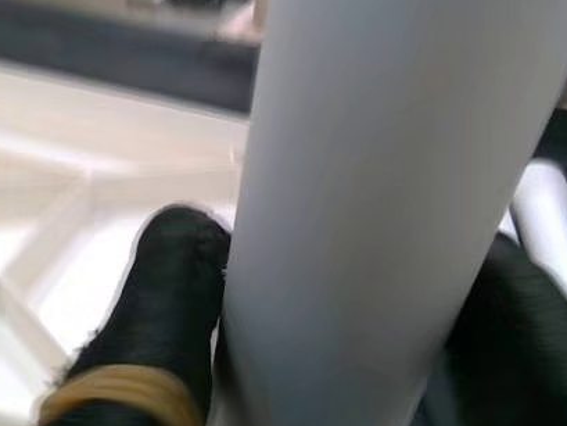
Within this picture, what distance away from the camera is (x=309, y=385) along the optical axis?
74mm

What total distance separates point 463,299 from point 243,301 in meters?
0.030

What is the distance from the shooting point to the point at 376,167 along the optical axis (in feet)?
0.191

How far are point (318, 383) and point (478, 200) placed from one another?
0.104 feet

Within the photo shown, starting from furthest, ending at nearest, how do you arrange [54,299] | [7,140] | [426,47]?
1. [7,140]
2. [54,299]
3. [426,47]

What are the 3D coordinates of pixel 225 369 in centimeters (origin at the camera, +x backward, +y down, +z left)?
(-8.0, 2.3, 0.8)

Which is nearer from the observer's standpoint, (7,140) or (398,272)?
(398,272)

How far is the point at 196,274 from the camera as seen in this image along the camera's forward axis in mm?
75

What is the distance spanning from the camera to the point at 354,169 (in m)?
0.059

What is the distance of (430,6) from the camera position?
5.4 cm

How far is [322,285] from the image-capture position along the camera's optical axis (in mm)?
65

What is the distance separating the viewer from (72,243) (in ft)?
1.128

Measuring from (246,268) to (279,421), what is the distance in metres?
0.024

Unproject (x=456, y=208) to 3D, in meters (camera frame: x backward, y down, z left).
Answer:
(-0.061, 0.000, -0.019)

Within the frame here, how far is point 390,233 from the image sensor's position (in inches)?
2.41

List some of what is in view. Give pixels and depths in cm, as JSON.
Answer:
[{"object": "leg", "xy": [411, 165], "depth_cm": 5.8}]

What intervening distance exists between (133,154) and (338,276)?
14.99 inches

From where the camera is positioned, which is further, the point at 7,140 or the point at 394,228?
the point at 7,140
